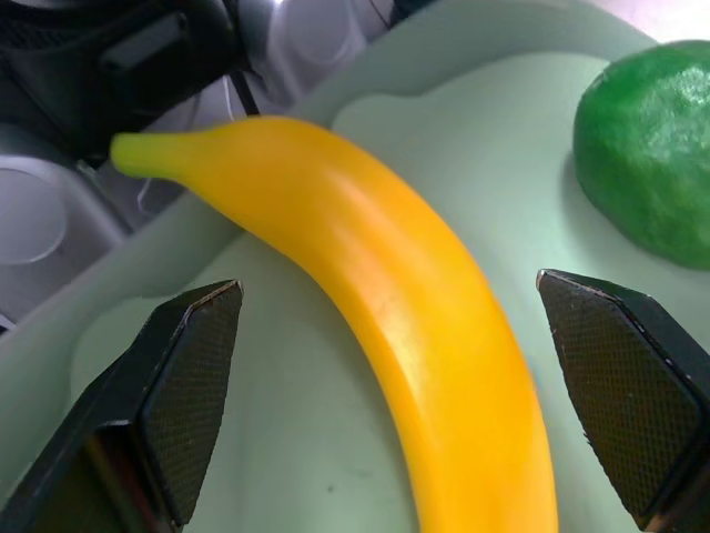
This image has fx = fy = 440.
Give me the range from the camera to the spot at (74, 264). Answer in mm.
265
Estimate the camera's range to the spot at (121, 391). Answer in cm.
6.0
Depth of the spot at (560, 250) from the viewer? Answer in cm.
13.5
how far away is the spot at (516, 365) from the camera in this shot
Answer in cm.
9.9
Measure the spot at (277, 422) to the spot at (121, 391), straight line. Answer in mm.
59
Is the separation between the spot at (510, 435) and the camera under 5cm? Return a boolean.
false
